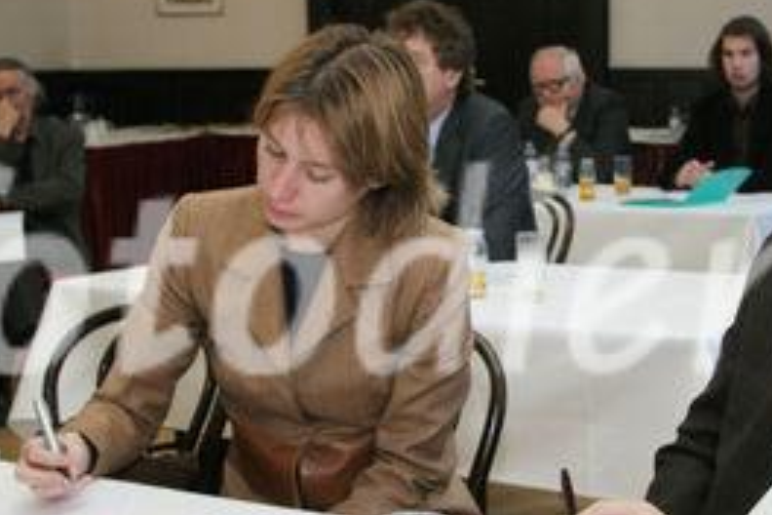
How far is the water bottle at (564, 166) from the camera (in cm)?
634.0
